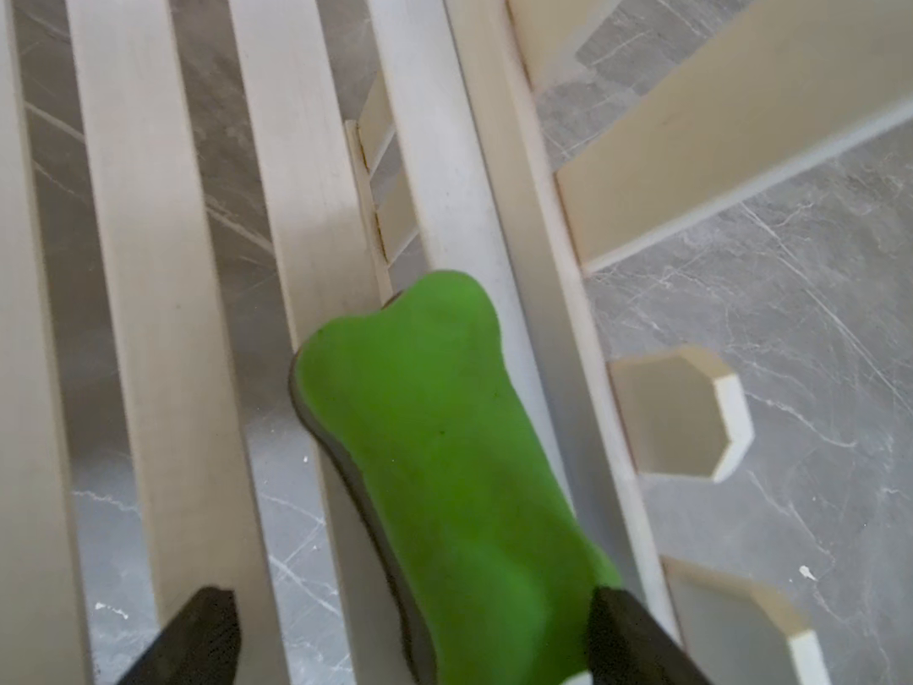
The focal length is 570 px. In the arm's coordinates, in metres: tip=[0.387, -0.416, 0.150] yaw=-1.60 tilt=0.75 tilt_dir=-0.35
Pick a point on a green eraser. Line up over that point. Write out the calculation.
Green eraser: pixel (406, 398)
Spot straight below the gripper: (399, 620)
Error right in the image ≈ 0.000 m
Error up in the image ≈ 0.034 m
Image right, in the arm's axes = (cos(yaw), sin(yaw)) = (cos(-1.60), sin(-1.60)) = (-0.029, -1.000)
Image up, in the arm's axes = (-sin(yaw), cos(yaw)) = (1.000, -0.029)
Move = error right × image right + error up × image up = 0.000 × (-0.029, -1.000) + 0.034 × (1.000, -0.029) = (0.034, -0.001) m
Goal = tip + move = (0.387, -0.416) + (0.034, -0.001) = (0.421, -0.417) m
Distance to move = √(0.034² + (-0.001)²) = 0.034 m
Lined up already (within 0.02 m)? 0.034 ≥ 0.02, so no
